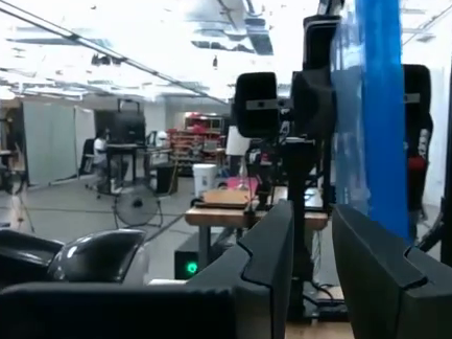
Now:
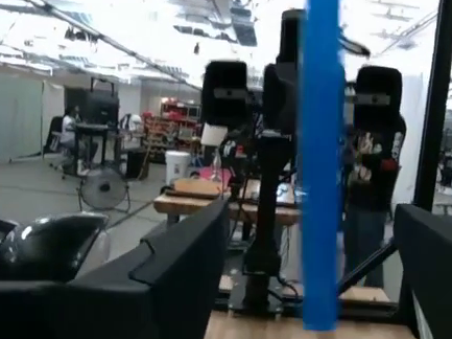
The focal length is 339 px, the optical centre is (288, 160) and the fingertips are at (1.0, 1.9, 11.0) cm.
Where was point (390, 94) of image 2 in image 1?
[420, 91]
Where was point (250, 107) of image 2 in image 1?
[280, 116]
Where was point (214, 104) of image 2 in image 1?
[246, 116]
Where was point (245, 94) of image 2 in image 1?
[276, 104]
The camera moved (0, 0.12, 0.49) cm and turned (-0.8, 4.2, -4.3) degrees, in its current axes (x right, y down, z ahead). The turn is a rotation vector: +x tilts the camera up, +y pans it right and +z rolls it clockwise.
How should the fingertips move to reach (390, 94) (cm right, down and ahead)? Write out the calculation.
In image 1: (420, 91)
Lens distortion: small
Without the rotation = (420, 91) rotated by (0.8, -4.2, 4.3) degrees = (397, 97)
Parallax in x = 397 − 390 = 7 px, too small to triangulate
Depth ≈ 33.7 cm
Right of the camera ≈ 10.3 cm
Down from the camera ≈ -6.6 cm
Offset = (right, down, depth) − fingertips = (10.3, -6.6, 33.7) − (1.0, 1.9, 11.0) = (9.3, -8.5, 22.7) cm
Is that point where the fingertips would close? no
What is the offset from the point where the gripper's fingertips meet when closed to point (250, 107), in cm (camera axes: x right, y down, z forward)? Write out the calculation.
In image 1: (280, 116)
Lens distortion: small
Without the rotation = (280, 116) rotated by (0.8, -4.2, 4.3) degrees = (259, 110)
Parallax in x = 259 − 250 = 9 px, too small to triangulate
Depth ≈ 34.1 cm
Right of the camera = (x − centre x) × depth / focal length = (250 − 288) × 34.1 / 339 = -3.8 cm
Down from the camera = (y − centre y) × depth / focal length = (107 − 160) × 34.1 / 339 = -5.3 cm
Offset = (right, down, depth) − fingertips = (-3.8, -5.3, 34.1) − (1.0, 1.9, 11.0) = (-4.8, -7.2, 23.1) cm
Is that point where the fingertips would close? no
